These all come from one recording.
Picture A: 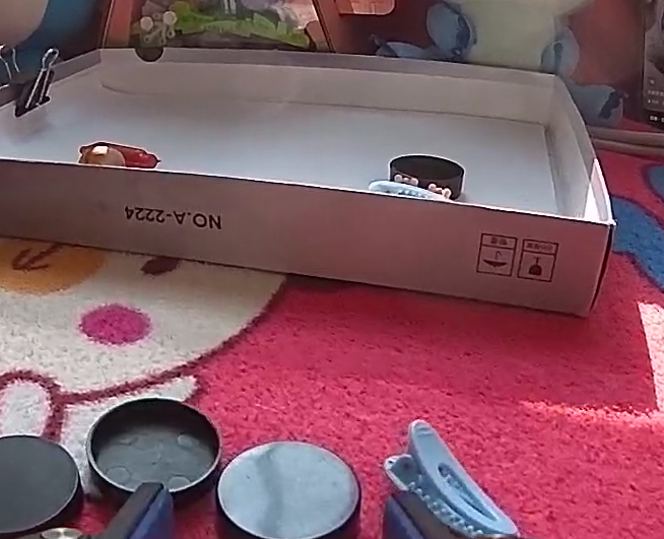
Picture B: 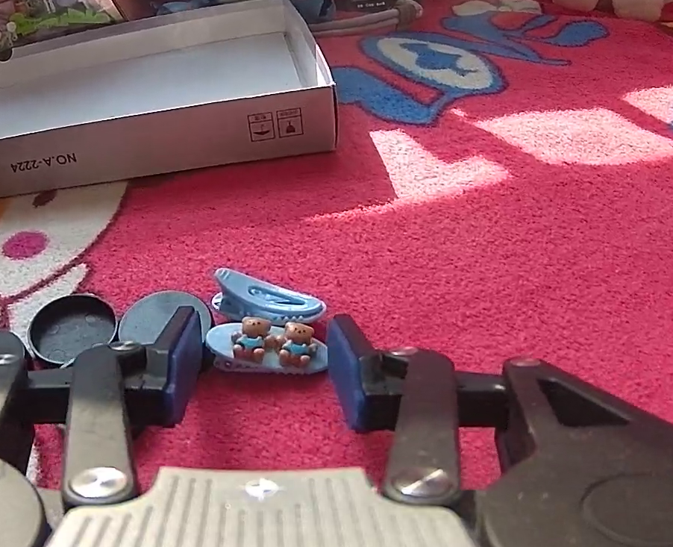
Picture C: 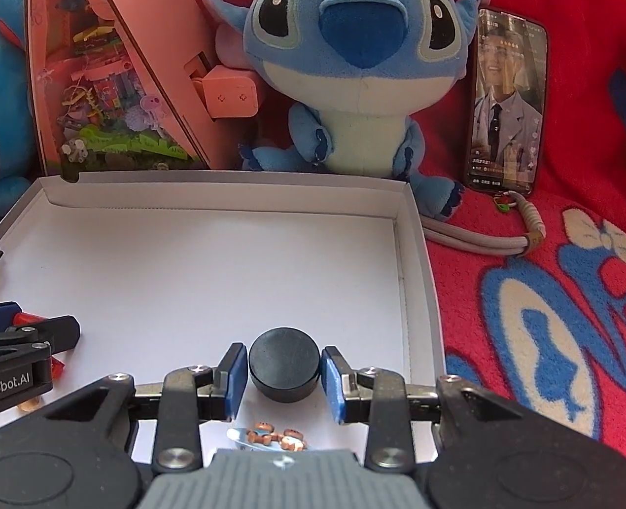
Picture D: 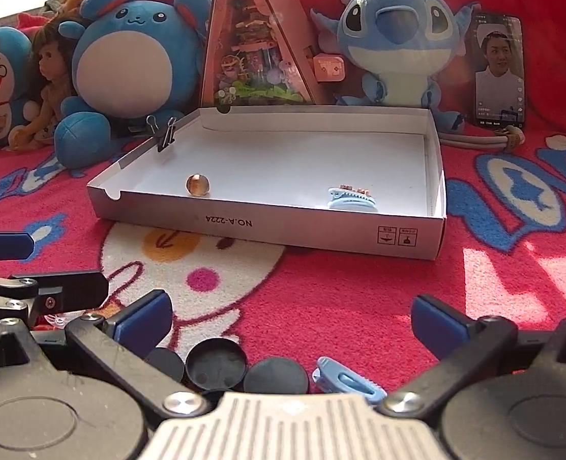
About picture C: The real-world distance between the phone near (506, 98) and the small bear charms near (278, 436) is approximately 30.3 centimeters.
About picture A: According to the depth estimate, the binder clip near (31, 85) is 39.7 centimeters from the camera.
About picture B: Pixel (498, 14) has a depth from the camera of 44.4 centimeters.
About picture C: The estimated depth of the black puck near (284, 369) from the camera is 15.9 centimeters.
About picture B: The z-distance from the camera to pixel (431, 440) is 7.3 centimeters.
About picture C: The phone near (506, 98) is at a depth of 26.3 centimeters.
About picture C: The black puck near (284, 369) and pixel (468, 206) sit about 19.9 centimeters from each other.
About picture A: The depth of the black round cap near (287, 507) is 16.2 centimeters.
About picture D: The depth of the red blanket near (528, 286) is 21.0 centimeters.
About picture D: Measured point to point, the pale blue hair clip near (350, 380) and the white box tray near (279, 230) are 12.5 centimeters apart.
